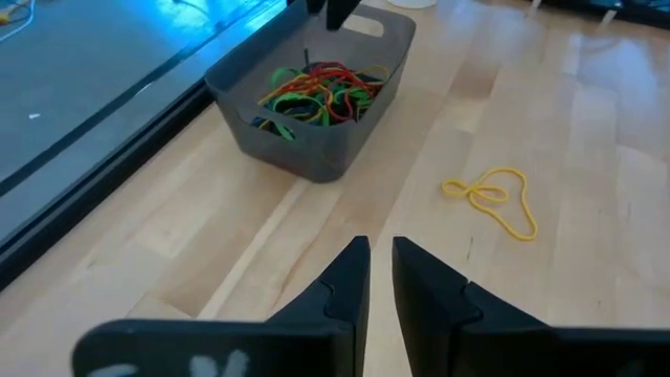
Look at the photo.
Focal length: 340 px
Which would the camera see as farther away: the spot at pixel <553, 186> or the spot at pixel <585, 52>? the spot at pixel <585, 52>
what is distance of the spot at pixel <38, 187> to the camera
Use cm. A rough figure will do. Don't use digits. thirty-one centimetres
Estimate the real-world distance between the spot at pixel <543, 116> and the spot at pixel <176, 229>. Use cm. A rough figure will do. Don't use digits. forty-one centimetres
